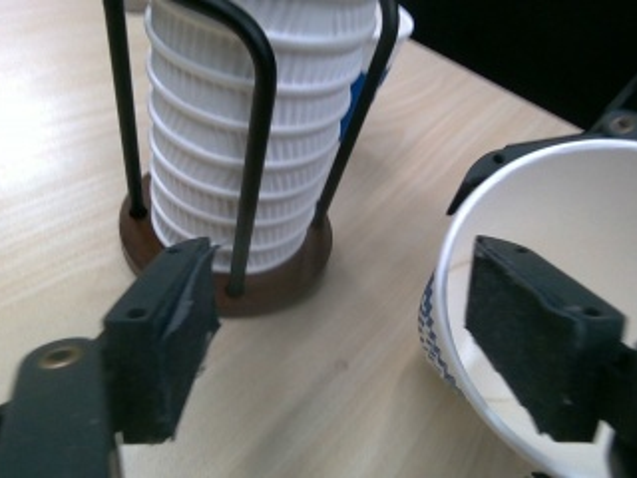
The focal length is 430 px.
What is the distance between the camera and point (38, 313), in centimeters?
17.2
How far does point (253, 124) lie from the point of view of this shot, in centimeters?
12.8
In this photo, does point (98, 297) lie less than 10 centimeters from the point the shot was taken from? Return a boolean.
false
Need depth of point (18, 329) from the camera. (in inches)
6.5
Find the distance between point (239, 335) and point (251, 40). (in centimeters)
12.3
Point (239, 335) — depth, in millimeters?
189
